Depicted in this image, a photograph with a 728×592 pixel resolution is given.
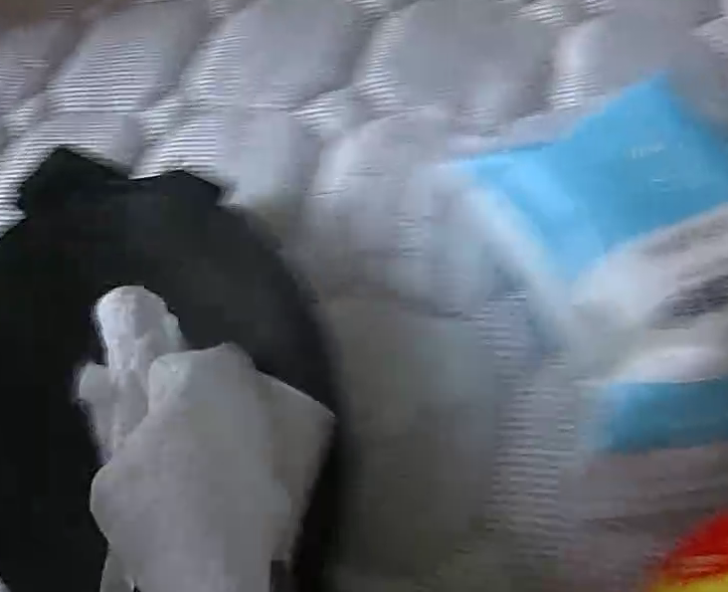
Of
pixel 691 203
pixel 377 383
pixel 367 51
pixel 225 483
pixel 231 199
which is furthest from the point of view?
pixel 367 51

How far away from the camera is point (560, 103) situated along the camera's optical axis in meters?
0.24

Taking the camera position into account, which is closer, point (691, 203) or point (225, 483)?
point (225, 483)

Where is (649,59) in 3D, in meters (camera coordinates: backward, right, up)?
(-0.251, 0.108, 0.089)

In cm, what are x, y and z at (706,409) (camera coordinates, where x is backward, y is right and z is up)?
(-15.1, 7.7, -2.2)

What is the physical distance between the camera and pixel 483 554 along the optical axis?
17.1cm

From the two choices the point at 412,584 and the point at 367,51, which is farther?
the point at 367,51

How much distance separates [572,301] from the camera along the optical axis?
172 millimetres

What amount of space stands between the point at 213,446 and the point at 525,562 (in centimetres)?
9.2

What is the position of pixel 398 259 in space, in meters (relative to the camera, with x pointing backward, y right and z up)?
(-0.219, 0.010, 0.011)

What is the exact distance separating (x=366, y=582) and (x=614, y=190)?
0.11 m

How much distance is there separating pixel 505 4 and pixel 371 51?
5.9cm

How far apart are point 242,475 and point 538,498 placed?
91 mm

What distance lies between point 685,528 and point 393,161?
141mm

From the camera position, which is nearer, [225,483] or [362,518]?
[225,483]

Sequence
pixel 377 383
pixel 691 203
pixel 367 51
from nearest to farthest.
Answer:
1. pixel 691 203
2. pixel 377 383
3. pixel 367 51

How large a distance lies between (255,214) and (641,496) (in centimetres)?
14.4

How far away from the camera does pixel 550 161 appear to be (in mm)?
184

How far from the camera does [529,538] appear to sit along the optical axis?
172mm

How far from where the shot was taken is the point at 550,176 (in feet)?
0.60

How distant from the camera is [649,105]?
18.2cm

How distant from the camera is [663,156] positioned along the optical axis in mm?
172

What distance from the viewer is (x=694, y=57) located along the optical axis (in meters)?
0.25
